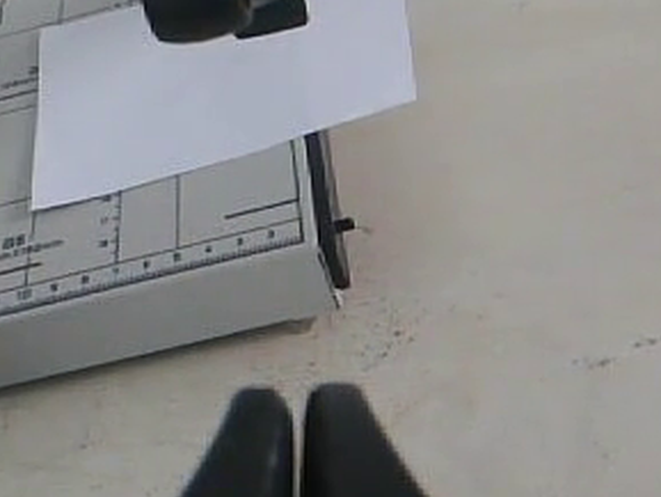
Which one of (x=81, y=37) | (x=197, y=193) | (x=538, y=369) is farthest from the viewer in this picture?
(x=81, y=37)

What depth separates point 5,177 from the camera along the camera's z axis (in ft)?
1.273

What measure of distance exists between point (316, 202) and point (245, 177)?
1.08 inches

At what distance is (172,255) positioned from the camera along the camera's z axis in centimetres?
34.4

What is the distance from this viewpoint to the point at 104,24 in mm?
435

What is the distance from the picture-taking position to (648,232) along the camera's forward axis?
0.352 m

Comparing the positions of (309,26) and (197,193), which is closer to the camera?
(197,193)

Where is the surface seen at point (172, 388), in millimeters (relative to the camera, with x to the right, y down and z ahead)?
(-50, 44, 359)

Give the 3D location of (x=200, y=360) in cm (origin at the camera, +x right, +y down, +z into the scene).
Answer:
(-4.2, 3.6, 36.3)

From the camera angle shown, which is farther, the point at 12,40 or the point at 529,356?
the point at 12,40

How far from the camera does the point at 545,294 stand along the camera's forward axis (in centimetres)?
34.7

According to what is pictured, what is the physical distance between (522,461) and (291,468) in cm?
22.3

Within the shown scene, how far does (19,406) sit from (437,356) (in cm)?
13.8

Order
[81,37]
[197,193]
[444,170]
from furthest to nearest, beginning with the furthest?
[81,37], [444,170], [197,193]

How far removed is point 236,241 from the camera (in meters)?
0.340

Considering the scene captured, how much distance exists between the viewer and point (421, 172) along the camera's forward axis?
1.289ft

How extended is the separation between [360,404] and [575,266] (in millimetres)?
249

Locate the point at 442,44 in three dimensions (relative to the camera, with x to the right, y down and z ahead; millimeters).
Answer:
(44, -79, 434)

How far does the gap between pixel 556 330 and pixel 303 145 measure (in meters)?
0.097

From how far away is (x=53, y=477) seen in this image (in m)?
0.349

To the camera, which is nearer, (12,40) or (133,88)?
(133,88)

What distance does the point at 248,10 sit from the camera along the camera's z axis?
193mm

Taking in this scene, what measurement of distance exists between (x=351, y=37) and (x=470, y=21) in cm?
6.7
